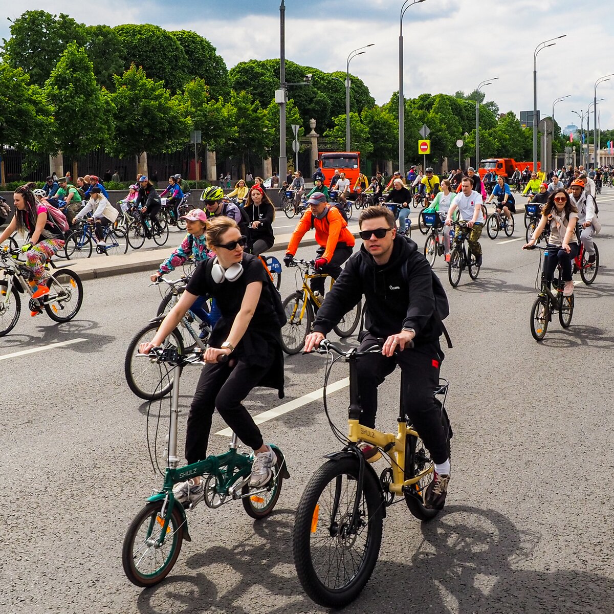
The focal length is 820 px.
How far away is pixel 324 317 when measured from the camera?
401 centimetres

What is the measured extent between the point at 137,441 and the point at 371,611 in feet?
8.69

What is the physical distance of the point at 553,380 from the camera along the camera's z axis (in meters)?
7.25

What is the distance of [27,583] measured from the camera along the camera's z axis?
145 inches

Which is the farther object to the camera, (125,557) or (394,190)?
(394,190)

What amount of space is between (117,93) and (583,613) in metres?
43.0

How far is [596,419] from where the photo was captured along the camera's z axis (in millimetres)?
6094

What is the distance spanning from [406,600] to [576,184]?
9.55 m

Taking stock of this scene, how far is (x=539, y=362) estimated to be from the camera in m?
7.98

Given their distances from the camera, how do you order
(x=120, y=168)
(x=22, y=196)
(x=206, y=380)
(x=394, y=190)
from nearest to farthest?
(x=206, y=380)
(x=22, y=196)
(x=394, y=190)
(x=120, y=168)

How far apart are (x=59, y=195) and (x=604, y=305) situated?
16758 millimetres

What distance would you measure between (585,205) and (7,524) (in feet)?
35.4

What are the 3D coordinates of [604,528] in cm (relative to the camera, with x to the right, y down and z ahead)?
(153, 114, 422)

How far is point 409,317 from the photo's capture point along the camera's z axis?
383 centimetres

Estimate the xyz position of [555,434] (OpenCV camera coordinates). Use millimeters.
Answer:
(1738, 888, 5730)

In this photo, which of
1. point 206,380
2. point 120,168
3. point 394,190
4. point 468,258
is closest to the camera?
point 206,380

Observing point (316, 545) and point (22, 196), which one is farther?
point (22, 196)

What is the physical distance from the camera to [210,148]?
52219 mm

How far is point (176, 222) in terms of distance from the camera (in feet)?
82.6

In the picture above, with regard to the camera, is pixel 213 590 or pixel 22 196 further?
pixel 22 196

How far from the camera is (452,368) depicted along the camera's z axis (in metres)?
7.73

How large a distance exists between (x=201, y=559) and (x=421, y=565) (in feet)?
3.40

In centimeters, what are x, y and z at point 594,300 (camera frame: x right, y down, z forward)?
(411, -10, 1172)
